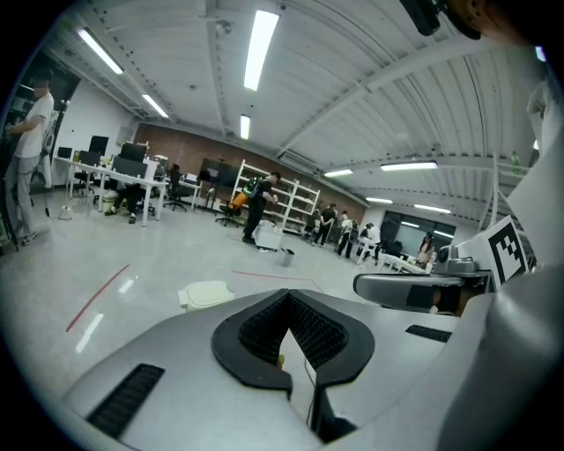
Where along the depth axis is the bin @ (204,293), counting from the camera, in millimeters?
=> 620 mm
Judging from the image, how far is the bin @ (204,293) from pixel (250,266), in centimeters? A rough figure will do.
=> 124 cm
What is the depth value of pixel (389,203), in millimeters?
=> 5218 mm
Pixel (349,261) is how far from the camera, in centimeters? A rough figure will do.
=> 387 cm
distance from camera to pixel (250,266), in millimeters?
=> 1839 mm
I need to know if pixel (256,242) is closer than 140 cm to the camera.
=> no
